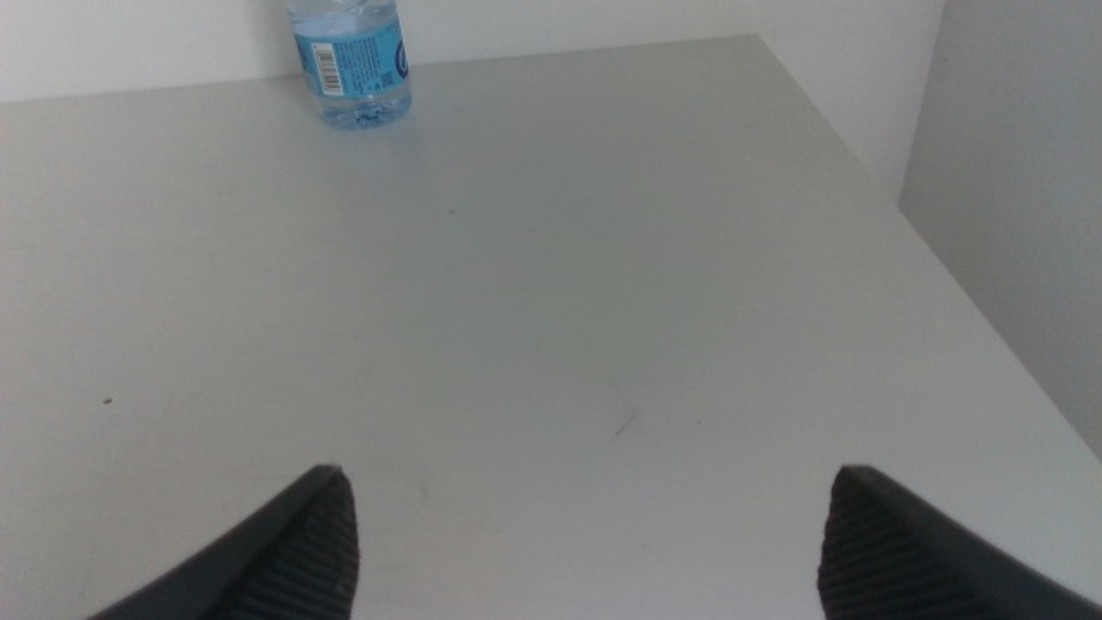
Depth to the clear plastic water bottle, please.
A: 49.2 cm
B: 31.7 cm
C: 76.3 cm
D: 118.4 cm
A: 49.2 cm
